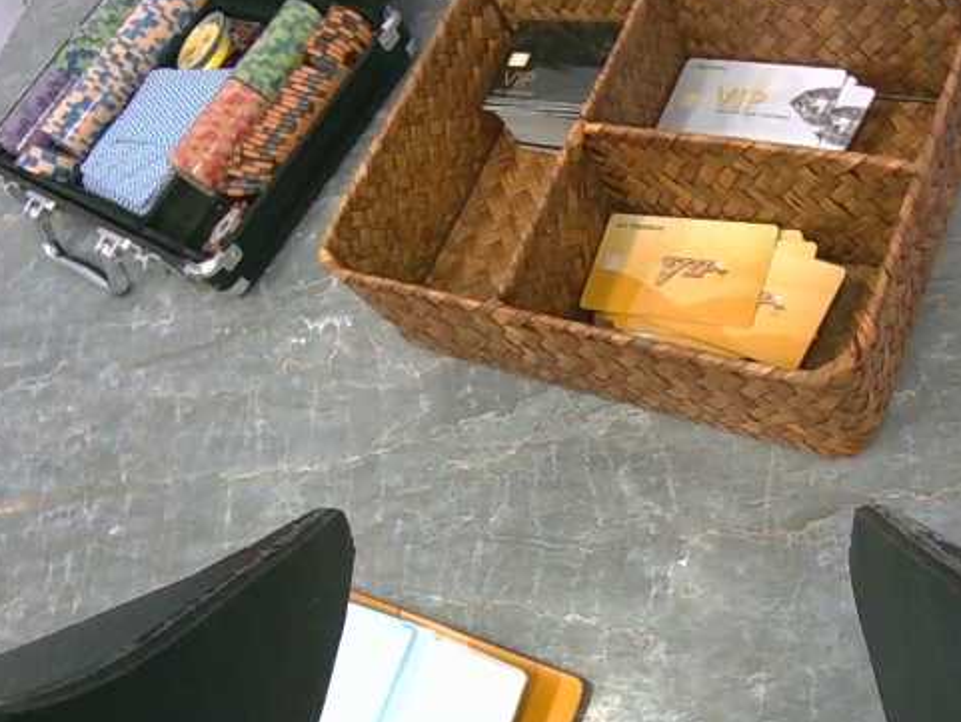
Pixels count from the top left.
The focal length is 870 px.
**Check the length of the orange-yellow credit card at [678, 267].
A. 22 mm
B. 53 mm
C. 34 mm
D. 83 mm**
D.

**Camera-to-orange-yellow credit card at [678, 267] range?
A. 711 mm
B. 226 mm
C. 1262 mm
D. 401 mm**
D.

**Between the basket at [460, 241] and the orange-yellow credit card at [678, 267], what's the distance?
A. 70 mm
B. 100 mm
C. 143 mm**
C.

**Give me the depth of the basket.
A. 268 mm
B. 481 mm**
B.

